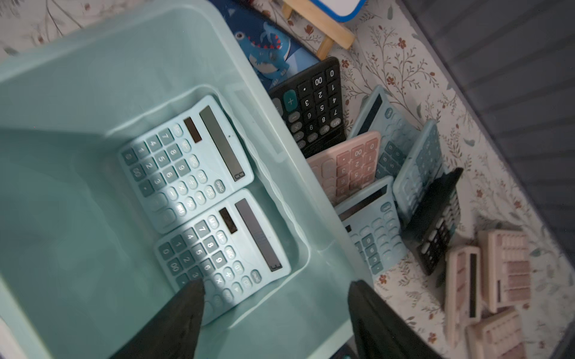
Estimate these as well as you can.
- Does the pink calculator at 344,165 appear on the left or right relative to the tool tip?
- Right.
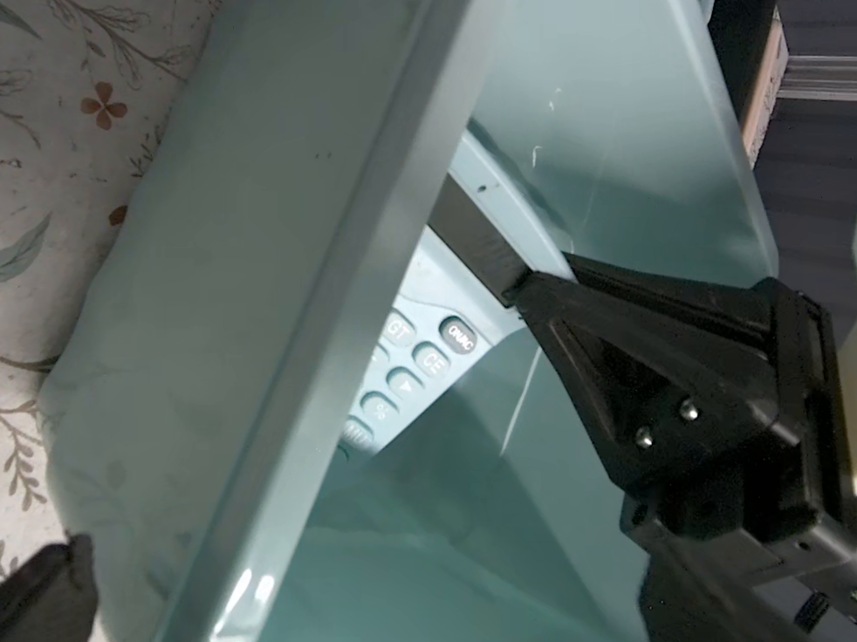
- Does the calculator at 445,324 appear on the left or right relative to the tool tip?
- Right.
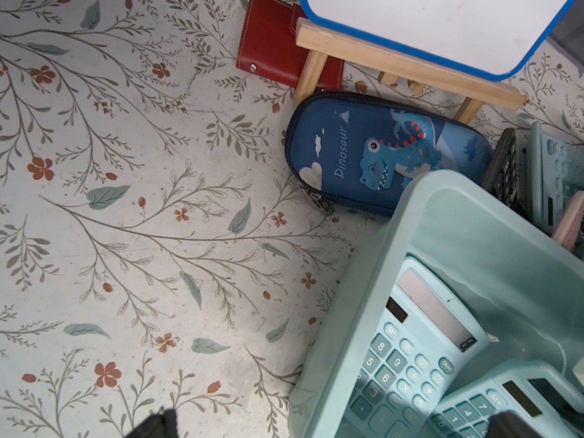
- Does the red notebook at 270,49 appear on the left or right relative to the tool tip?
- Left.
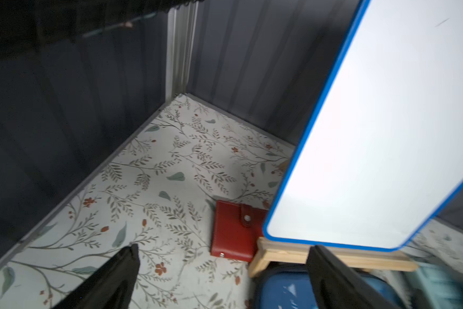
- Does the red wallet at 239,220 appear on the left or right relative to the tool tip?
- Right.
